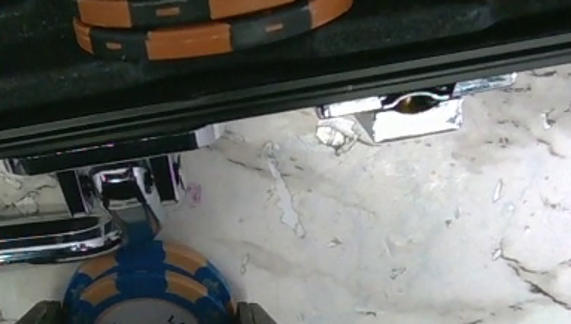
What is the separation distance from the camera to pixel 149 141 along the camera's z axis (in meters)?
0.095

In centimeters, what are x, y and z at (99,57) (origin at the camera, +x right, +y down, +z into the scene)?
(-2.4, -1.4, 8.4)

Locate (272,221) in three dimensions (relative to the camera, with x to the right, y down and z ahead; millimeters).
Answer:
(-3, 13, 143)

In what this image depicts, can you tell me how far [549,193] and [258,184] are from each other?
0.062m

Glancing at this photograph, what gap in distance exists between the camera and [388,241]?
149 mm

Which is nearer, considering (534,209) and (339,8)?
(339,8)

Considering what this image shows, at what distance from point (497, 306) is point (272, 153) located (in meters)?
0.068

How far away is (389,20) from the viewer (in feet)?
0.281

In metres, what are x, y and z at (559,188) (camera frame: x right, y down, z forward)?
(0.057, 0.006, 0.149)

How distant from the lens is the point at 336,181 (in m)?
0.141

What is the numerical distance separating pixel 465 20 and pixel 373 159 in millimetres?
56

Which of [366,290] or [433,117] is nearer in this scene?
[433,117]

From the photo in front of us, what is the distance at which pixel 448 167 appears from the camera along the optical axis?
143 millimetres

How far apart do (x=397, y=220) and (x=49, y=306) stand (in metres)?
0.078

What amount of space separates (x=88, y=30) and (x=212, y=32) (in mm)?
18

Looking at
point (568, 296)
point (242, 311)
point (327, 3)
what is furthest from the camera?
point (568, 296)

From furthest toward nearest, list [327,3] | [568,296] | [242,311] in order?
1. [568,296]
2. [242,311]
3. [327,3]

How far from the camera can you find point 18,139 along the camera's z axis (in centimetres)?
9.2

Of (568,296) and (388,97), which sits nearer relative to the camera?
(388,97)

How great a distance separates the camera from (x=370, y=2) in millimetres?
89

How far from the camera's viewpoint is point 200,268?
14.0 centimetres

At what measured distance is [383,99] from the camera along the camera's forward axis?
3.96 inches

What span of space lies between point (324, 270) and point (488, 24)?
0.248 feet
